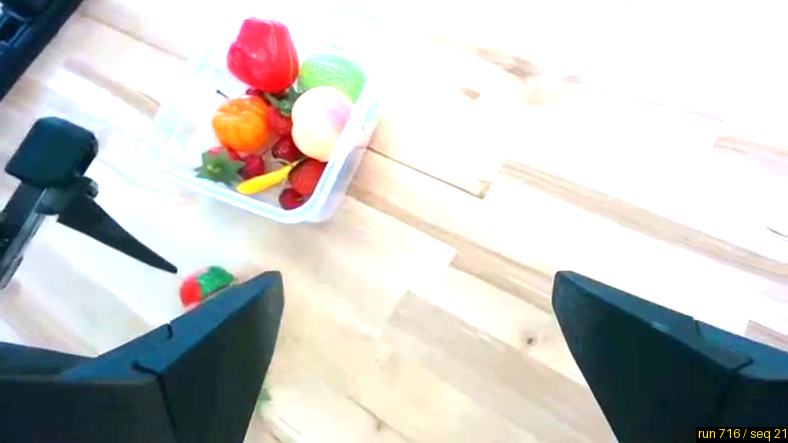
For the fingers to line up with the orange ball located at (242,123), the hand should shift 136mm left.
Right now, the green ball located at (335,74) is 259mm from the gripper tips.
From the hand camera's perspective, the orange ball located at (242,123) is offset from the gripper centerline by 13mm up.
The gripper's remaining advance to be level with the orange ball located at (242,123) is 245mm.
